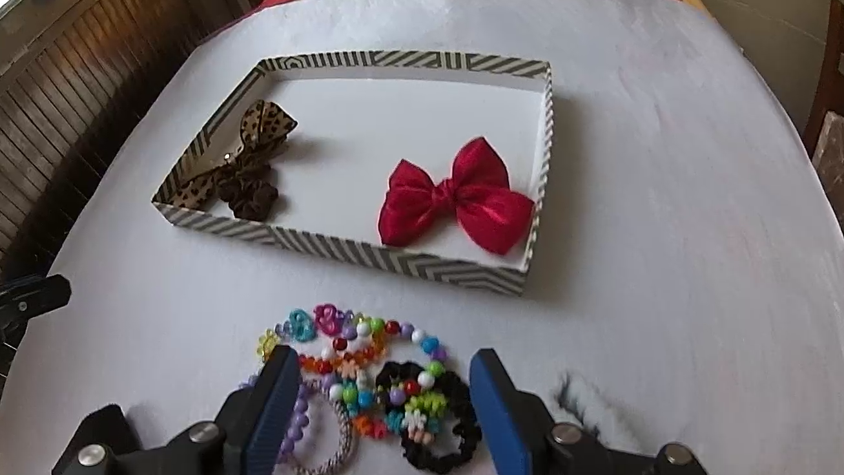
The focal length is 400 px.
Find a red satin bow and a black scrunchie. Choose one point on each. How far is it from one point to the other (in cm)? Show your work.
Red satin bow: at (493, 213), depth ≈ 25.6 cm
Black scrunchie: at (450, 385), depth ≈ 21.6 cm
Gap across the image ≈ 10.8 cm
Depth gap = 25.6 − 21.6 = 4.0 cm
Distance = √(gap across the image² + depth gap²) = √(10.8² + 4.0²) = 11.5 cm
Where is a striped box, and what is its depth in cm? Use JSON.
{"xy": [396, 260], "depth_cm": 25.0}
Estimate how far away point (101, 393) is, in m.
0.270
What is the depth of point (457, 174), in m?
0.270
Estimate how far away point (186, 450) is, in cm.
6.9
